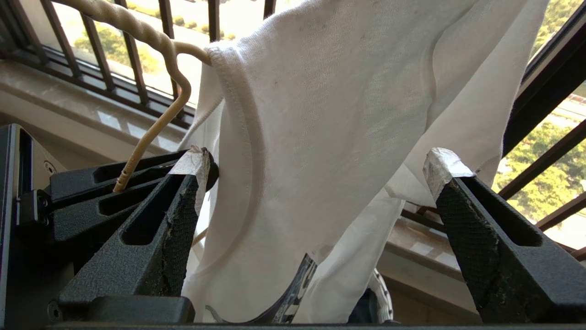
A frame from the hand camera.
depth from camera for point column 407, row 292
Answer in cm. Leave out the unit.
95.5
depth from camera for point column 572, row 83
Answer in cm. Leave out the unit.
48.8
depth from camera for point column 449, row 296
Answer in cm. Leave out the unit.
90.2
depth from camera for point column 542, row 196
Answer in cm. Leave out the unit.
68.4
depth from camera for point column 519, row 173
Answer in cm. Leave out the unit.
64.6
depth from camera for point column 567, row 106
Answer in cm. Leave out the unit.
51.9
